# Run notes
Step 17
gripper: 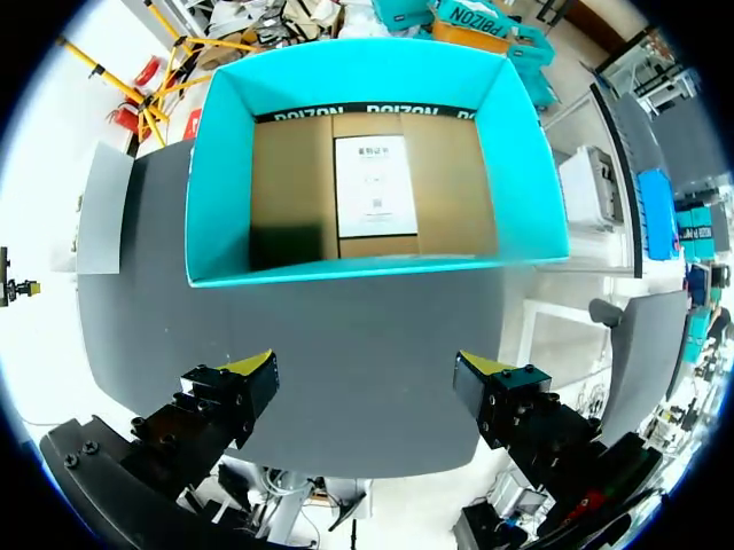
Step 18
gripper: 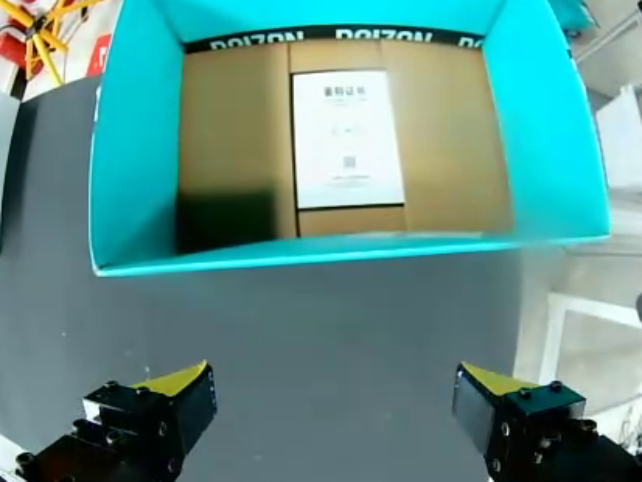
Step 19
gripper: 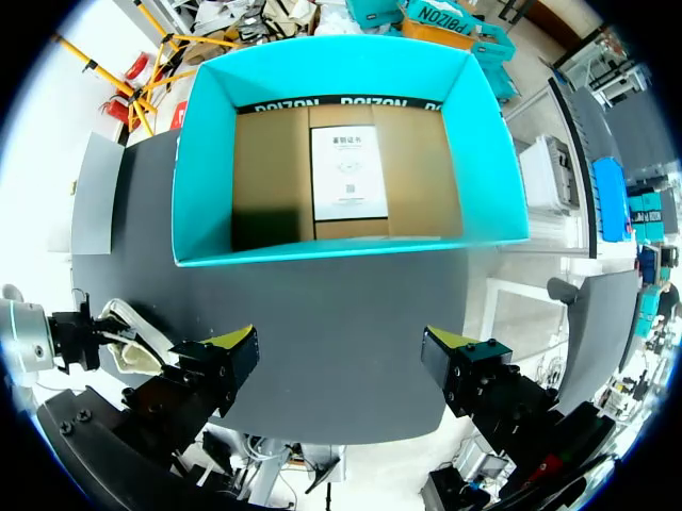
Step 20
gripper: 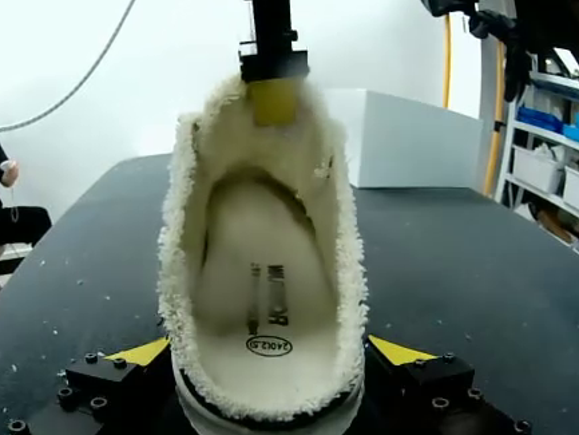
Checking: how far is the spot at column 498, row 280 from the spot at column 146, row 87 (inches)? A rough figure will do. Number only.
57
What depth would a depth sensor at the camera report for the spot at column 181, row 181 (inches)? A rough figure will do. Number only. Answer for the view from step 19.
8
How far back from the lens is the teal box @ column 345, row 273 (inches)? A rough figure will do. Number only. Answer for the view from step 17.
8
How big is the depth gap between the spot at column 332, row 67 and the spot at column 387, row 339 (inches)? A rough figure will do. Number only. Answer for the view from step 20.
49
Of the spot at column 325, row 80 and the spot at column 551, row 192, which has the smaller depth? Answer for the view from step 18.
spot at column 551, row 192
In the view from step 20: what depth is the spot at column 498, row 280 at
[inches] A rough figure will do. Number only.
8
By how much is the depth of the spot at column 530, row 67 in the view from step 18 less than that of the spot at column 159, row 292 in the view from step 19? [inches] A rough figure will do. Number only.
4
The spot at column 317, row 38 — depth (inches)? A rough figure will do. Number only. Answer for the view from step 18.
14
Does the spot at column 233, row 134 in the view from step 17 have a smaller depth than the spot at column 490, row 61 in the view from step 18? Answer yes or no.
yes
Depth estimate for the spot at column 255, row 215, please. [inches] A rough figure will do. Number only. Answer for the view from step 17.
13
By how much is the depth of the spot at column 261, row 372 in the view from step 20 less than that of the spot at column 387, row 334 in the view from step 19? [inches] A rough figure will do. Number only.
10
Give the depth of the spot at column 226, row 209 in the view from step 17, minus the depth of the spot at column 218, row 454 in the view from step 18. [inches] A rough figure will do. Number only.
-3
